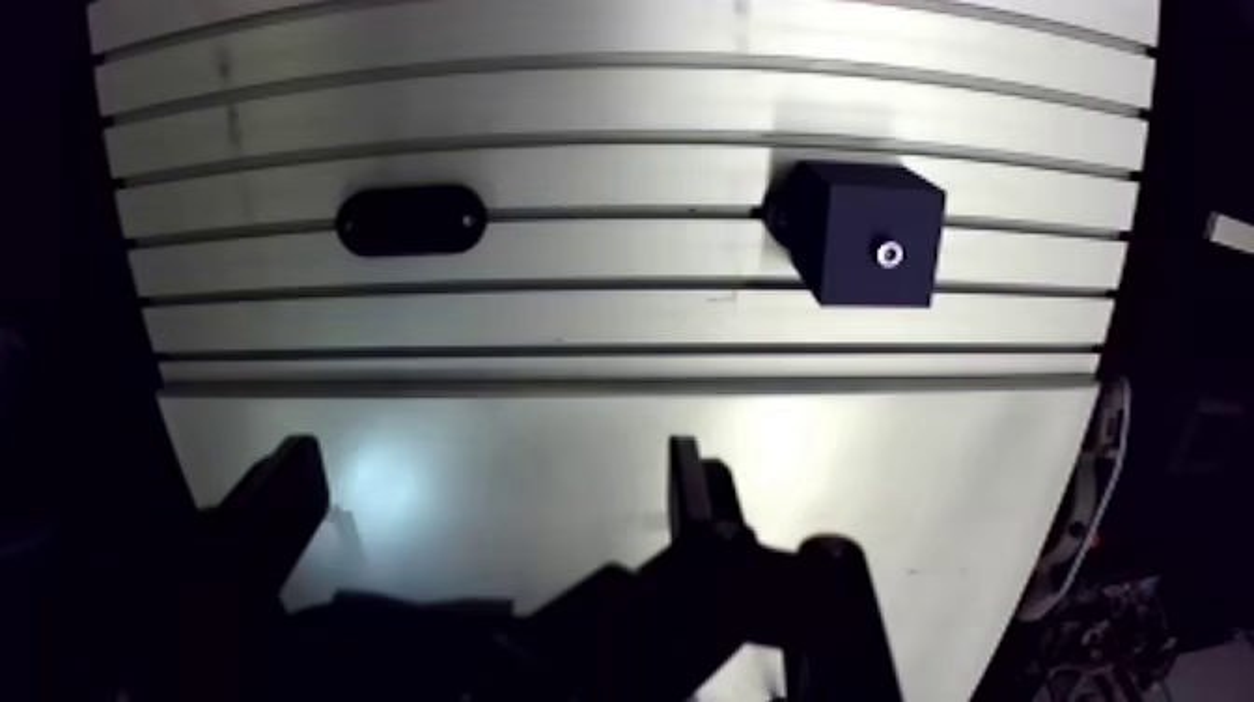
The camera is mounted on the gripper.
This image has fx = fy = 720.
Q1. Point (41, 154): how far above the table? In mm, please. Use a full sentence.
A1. Relative to the table, the height of point (41, 154) is 41 mm.

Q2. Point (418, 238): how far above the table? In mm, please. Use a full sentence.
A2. Point (418, 238) is 17 mm above the table.

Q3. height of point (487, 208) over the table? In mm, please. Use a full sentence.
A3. Relative to the table, the height of point (487, 208) is 0 mm.

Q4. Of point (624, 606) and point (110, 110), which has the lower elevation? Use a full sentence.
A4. Of point (624, 606) and point (110, 110), point (110, 110) is lower.

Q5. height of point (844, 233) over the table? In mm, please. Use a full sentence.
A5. Relative to the table, the height of point (844, 233) is 69 mm.

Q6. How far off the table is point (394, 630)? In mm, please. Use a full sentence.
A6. Relative to the table, the height of point (394, 630) is 390 mm.

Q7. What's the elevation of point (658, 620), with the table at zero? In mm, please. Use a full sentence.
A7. Relative to the table, the height of point (658, 620) is 384 mm.

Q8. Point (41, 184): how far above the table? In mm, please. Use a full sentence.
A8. Measured up from the table, point (41, 184) is at 48 mm.

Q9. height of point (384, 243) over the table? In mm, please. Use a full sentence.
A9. Measured up from the table, point (384, 243) is at 17 mm.

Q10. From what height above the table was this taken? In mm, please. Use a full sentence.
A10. The lens's height over the table is 457 mm.

